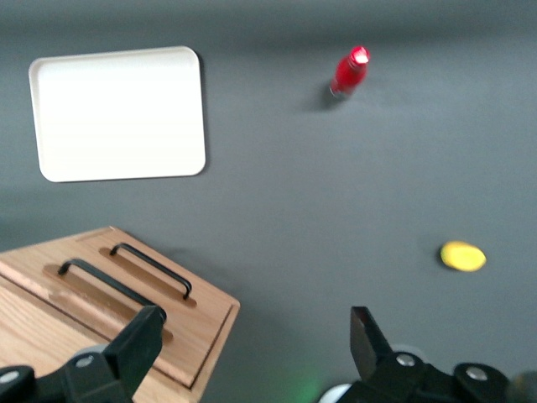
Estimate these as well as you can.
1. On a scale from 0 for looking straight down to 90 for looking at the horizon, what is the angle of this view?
7°
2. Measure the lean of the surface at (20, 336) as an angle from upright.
81°
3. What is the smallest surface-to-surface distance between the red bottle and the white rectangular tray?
0.269m
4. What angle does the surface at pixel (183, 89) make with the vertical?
89°
